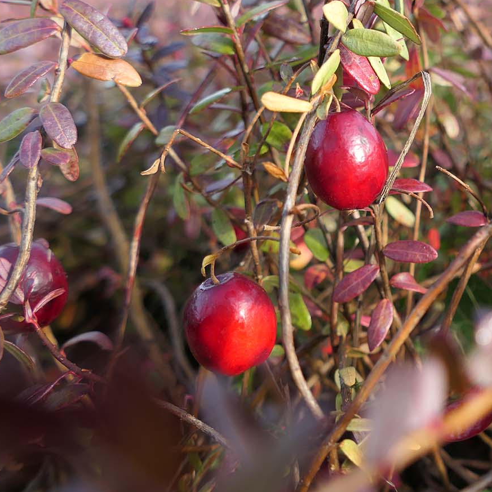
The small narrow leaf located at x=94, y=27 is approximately 0.2 inches in width.
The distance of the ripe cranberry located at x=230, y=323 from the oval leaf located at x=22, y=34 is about 2.6 inches.
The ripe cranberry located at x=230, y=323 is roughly 0.6 inches across.
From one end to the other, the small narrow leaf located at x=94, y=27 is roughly 0.6 inches.
